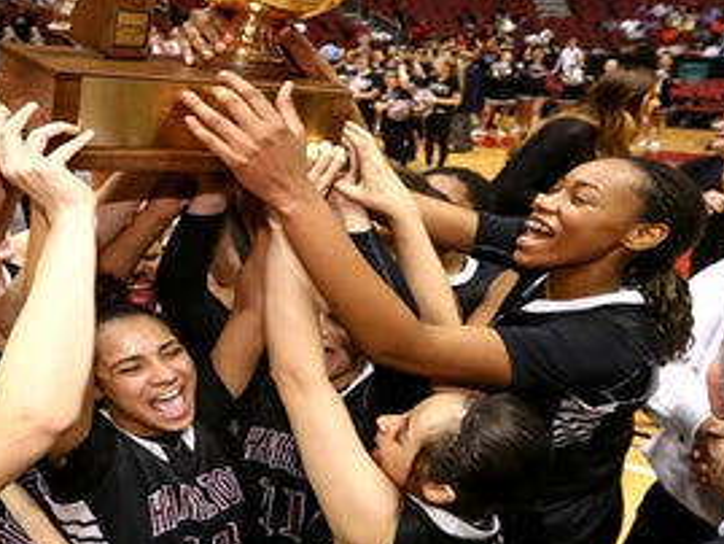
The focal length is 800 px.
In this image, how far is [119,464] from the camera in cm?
164

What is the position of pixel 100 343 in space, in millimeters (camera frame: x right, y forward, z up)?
(-561, 1662, -153)

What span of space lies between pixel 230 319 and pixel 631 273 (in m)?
1.01

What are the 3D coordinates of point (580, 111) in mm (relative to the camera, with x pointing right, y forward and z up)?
(1009, 3843, 748)

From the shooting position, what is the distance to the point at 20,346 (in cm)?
111

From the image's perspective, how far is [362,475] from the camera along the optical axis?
1.51 meters

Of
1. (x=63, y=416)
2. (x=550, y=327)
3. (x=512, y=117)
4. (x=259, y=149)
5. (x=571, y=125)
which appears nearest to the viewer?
(x=63, y=416)

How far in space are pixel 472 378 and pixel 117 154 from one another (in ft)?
2.76

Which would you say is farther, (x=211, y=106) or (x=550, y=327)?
(x=550, y=327)

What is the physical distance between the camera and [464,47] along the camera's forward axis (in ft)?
57.9

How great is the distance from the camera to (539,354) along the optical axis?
1.68 meters

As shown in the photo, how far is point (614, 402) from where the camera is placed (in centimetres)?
187

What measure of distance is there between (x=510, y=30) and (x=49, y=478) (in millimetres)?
20733

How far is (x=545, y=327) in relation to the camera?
174cm

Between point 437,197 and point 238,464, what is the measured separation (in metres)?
1.27

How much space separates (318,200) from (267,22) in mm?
459

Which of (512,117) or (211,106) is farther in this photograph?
(512,117)

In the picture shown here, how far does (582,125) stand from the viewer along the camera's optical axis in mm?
3600

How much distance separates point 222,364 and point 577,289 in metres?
0.87

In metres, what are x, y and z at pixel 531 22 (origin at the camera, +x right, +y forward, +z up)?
(5.02, 24.64, 7.48)

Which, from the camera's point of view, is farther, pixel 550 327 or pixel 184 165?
pixel 550 327

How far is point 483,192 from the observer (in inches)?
139

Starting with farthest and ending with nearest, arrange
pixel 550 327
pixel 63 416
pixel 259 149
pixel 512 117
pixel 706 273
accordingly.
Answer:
1. pixel 512 117
2. pixel 706 273
3. pixel 550 327
4. pixel 259 149
5. pixel 63 416
